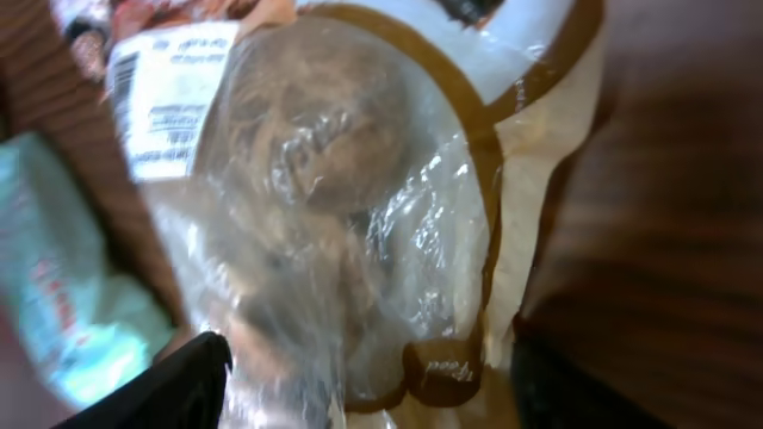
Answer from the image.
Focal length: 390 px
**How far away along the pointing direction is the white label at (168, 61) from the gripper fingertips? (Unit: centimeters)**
3.0

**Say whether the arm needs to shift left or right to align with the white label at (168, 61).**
left

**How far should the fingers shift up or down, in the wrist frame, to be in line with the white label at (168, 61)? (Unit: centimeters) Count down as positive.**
-6.6

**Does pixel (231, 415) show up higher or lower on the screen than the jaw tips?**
lower

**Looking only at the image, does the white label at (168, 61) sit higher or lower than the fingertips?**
higher

